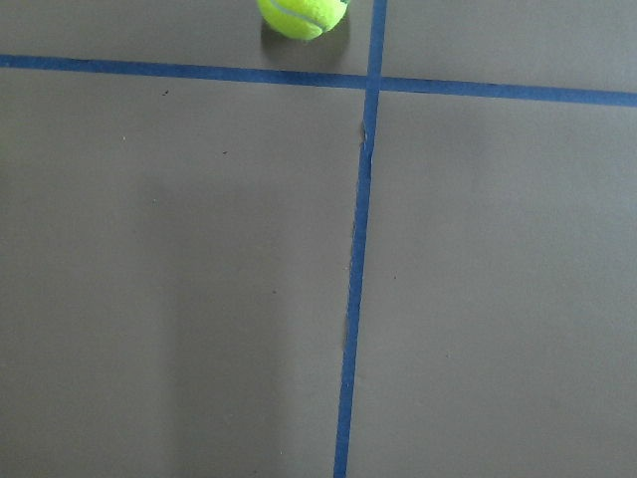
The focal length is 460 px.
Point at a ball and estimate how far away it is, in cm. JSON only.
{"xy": [302, 15], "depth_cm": 29.9}
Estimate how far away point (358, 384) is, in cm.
36.3
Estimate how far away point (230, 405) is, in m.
0.37
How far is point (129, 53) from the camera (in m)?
0.36
